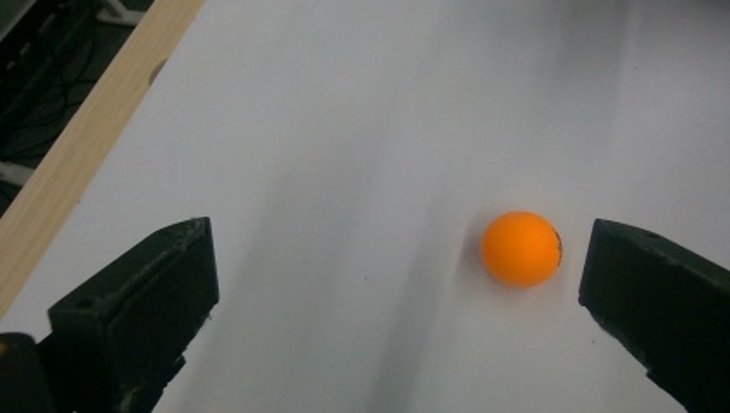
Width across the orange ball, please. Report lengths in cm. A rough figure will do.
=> Maybe 4 centimeters.
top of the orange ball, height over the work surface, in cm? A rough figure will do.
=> Its top is 4 centimeters up.
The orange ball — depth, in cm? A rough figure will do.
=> Estimated at 19 centimeters.
